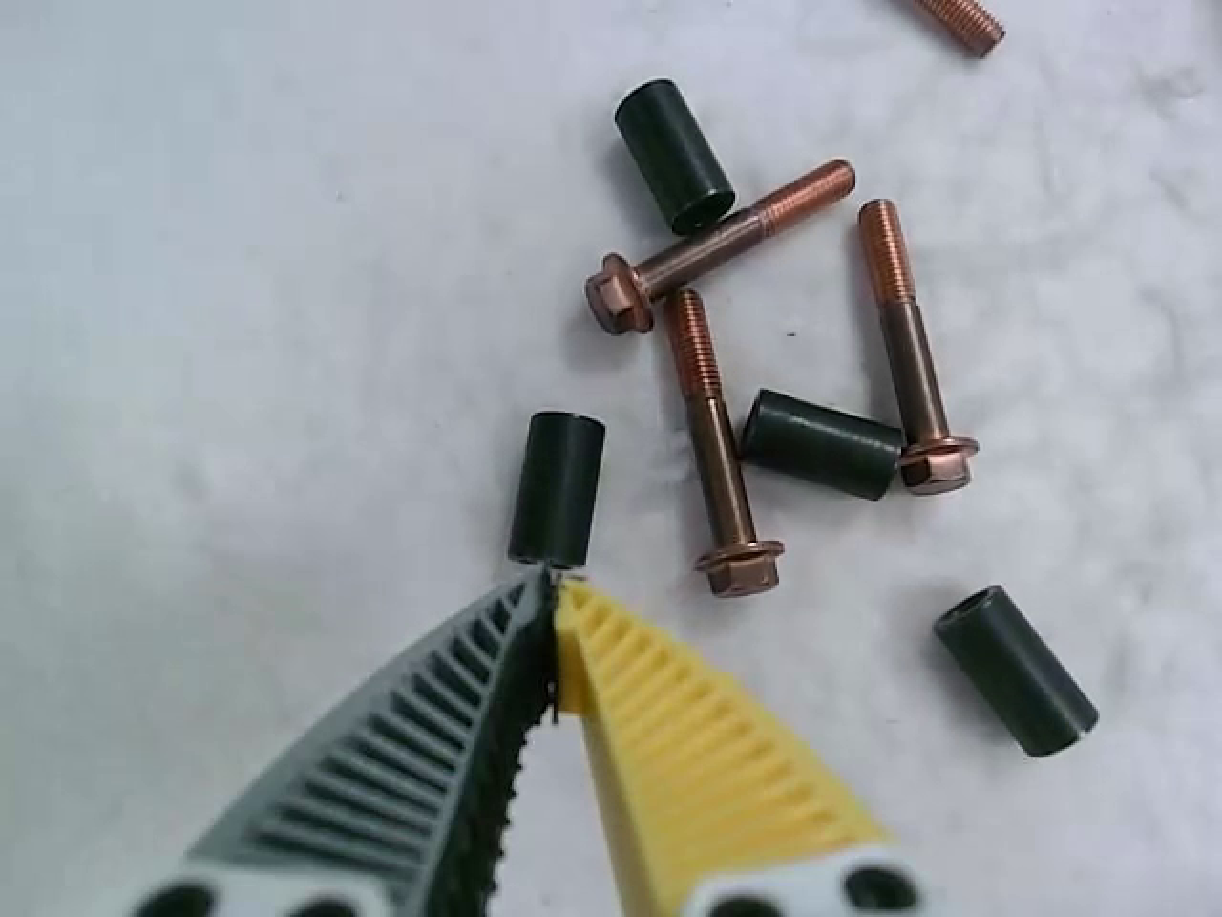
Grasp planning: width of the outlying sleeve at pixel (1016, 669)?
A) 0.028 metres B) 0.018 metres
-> B) 0.018 metres
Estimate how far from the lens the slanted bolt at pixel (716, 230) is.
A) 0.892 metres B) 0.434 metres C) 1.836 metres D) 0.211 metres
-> D) 0.211 metres
